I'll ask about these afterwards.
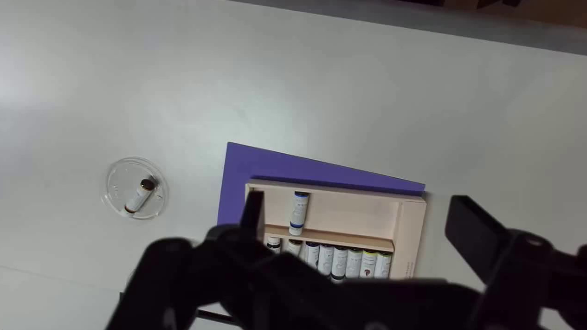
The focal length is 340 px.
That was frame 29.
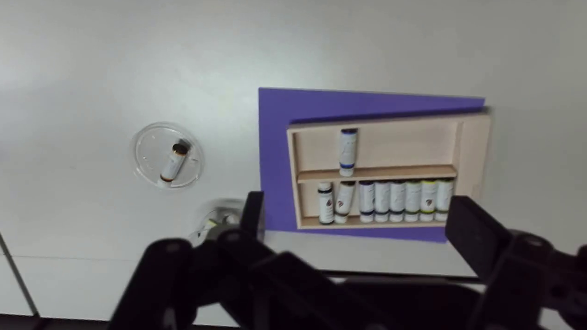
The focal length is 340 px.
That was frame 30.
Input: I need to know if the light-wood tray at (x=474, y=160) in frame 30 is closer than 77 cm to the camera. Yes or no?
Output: Yes.
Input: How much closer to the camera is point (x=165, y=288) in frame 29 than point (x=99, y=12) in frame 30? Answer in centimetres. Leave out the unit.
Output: 38.7
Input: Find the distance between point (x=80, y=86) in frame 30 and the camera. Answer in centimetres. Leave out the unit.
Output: 52.4
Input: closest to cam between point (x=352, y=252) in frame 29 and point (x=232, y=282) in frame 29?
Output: point (x=232, y=282) in frame 29
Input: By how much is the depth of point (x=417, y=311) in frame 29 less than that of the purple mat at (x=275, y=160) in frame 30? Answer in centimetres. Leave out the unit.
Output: 46.9
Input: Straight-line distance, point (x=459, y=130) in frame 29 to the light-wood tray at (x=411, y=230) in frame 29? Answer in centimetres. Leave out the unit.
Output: 17.0
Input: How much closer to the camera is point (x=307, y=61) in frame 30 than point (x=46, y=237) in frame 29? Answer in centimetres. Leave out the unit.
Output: 17.5
